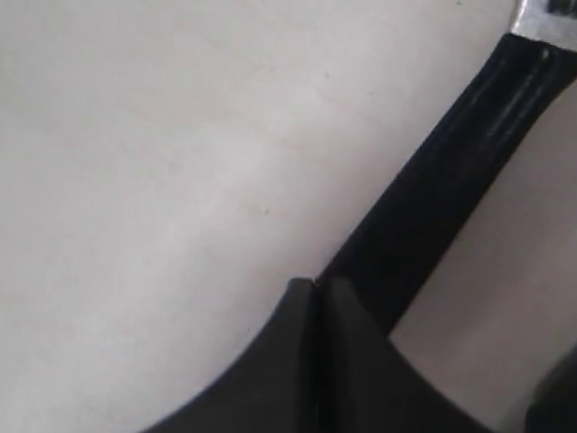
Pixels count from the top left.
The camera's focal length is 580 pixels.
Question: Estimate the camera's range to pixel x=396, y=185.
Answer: About 153 millimetres.

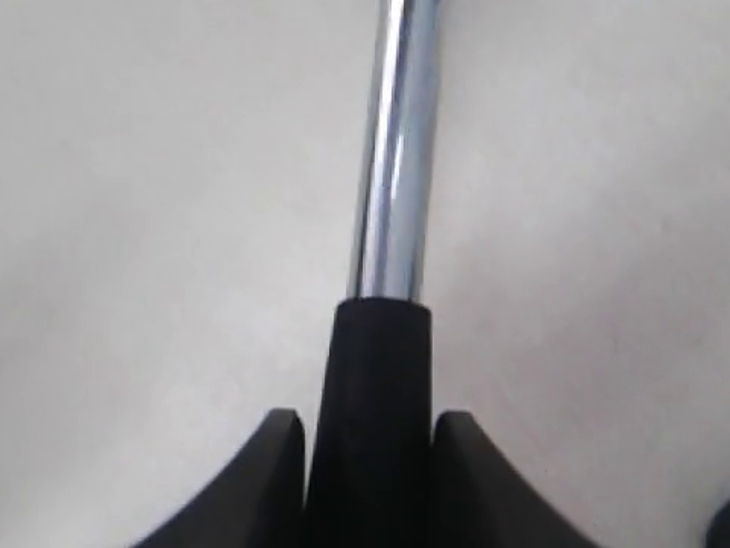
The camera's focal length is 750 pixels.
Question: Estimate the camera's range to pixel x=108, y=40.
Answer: About 189 millimetres.

